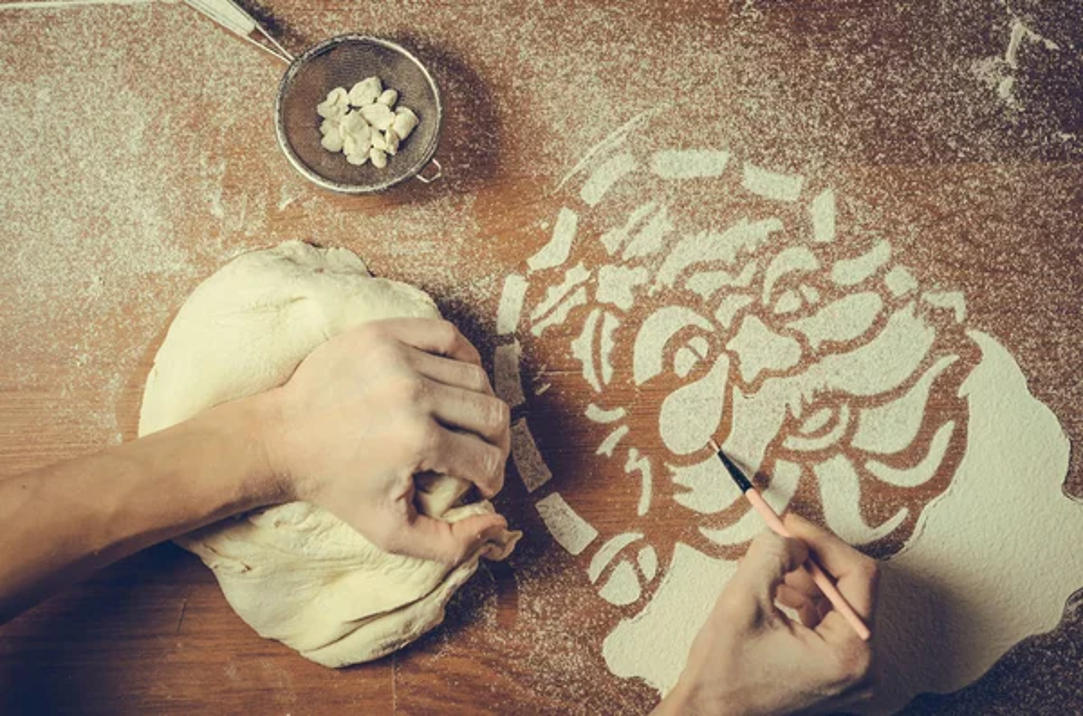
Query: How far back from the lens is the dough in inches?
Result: About 23.4 in.
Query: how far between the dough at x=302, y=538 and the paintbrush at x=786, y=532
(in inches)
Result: About 9.8 in.
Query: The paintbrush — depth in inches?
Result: About 23.8 in.
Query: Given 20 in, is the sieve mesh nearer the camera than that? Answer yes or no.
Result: No.
